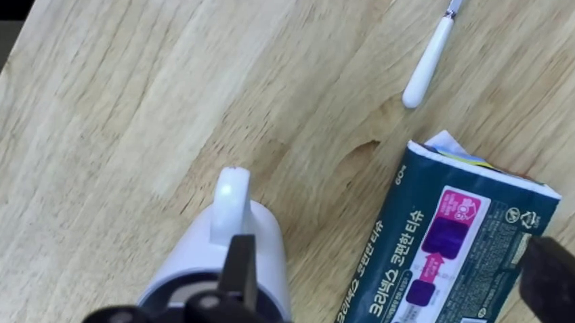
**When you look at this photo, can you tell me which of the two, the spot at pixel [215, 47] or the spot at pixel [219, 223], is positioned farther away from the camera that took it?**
spot at pixel [215, 47]

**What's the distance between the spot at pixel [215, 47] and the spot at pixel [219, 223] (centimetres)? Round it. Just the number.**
14

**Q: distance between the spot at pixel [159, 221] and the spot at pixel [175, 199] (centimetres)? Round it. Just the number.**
2

